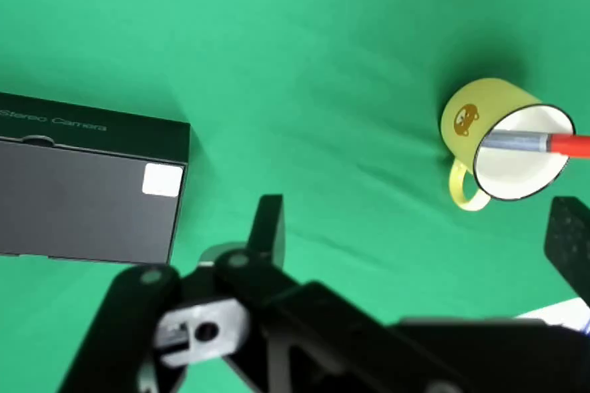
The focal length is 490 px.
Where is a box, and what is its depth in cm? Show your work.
Pixel: (37, 179)
Edges: (33, 255), (44, 100)
Apparent size = sqrt((44 - 33)**2 + (255 - 100)**2) = 155 px
Physical size ~ 12.1 cm
Distance = focal length * physical size / apparent size = 490 * 12.1 / 155 = 38.3 cm
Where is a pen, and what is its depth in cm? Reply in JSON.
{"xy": [528, 142], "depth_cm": 43.3}
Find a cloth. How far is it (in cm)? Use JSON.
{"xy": [324, 45], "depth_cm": 42.6}
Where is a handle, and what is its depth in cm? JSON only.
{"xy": [456, 183], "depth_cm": 49.0}
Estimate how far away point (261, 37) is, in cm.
41.0
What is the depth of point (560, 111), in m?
0.408
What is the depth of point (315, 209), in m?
0.508
